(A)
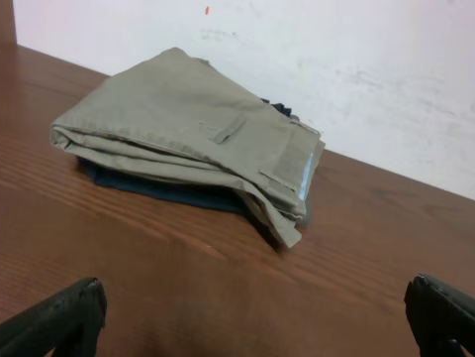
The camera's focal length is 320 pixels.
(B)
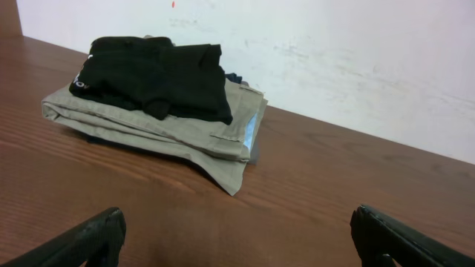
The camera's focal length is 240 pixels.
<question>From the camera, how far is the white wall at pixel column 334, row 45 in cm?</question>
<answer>52.1</answer>
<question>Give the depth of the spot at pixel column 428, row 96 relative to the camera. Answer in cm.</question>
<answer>56.8</answer>
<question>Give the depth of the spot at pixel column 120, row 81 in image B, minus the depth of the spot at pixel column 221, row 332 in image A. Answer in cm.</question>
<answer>4.7</answer>
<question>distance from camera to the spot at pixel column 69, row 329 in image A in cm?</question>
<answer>7.9</answer>
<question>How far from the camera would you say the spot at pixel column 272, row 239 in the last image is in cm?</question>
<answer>28.7</answer>
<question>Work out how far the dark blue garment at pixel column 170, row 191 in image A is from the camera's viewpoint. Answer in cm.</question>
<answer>37.3</answer>
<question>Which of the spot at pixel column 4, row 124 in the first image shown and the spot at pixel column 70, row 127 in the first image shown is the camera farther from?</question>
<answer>spot at pixel column 4, row 124 in the first image shown</answer>
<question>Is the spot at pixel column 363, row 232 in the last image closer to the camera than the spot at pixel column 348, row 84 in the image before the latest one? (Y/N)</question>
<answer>Y.</answer>
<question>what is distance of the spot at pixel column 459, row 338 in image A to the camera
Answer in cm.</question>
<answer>7.0</answer>
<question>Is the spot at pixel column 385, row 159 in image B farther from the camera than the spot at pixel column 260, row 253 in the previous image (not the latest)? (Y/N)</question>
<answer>Y.</answer>
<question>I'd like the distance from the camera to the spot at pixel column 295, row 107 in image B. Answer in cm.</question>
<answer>60.4</answer>
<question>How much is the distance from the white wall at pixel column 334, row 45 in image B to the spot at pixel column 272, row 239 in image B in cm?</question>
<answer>43.0</answer>
